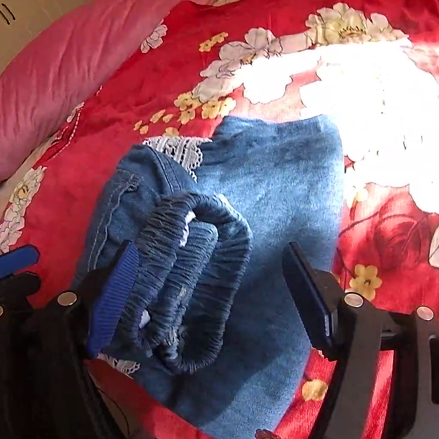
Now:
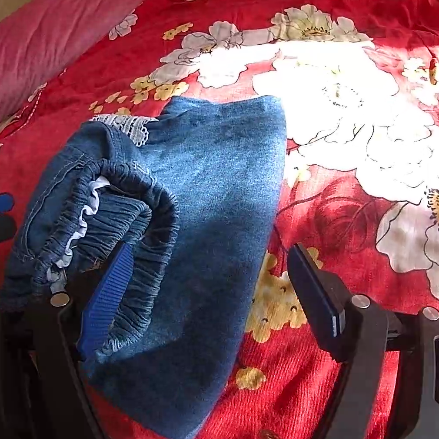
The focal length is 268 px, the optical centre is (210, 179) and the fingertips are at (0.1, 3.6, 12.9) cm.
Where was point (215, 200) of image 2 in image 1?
[280, 225]
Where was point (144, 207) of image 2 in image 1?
[214, 230]
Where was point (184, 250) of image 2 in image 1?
[253, 276]
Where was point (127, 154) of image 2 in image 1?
[180, 179]
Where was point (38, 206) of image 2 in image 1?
[102, 234]
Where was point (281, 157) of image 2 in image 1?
[340, 180]
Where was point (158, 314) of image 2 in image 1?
[230, 338]
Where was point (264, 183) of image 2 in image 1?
[326, 207]
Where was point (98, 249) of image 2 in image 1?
[180, 275]
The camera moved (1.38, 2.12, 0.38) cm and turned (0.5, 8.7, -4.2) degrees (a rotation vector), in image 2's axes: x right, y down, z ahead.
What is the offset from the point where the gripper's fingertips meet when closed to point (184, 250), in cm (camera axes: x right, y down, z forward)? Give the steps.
In image 1: (253, 276)
Lens distortion: too large to triangulate
Depth by eye ≈ 15.8 cm
Right of the camera = (x - centre x) × depth / focal length = (184 - 210) × 15.8 / 268 = -1.5 cm
Down from the camera = (y - centre y) × depth / focal length = (250 - 179) × 15.8 / 268 = 4.2 cm
Offset = (right, down, depth) - fingertips = (-1.5, 4.2, 15.8) - (0.1, 3.6, 12.9) = (-1.6, 0.6, 2.9) cm
Between the fingers? no
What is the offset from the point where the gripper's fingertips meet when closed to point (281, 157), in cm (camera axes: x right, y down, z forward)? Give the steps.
In image 1: (340, 180)
Lens distortion: large, but it has little effect on this depth
With the camera's turn undone = (340, 180) rotated by (-0.5, -8.7, 4.2) degrees = (292, 190)
Shift in y = 190 - 157 = 33 px
Pixels from centre = 190 - 179 = 11 px
Depth = (focal length × move down - pixels from centre × move ahead) / shift = (268 × 2.12 - 11 × 0.38) / 33 = (568.16 - 4.18) / 33 = 563.98 / 33 = 17.1 cm
Right of the camera ≈ 4.7 cm
Down from the camera ≈ -1.4 cm
Offset = (right, down, depth) - fingertips = (4.7, -1.4, 17.1) - (0.1, 3.6, 12.9) = (4.6, -5.0, 4.2) cm
Between the fingers? no
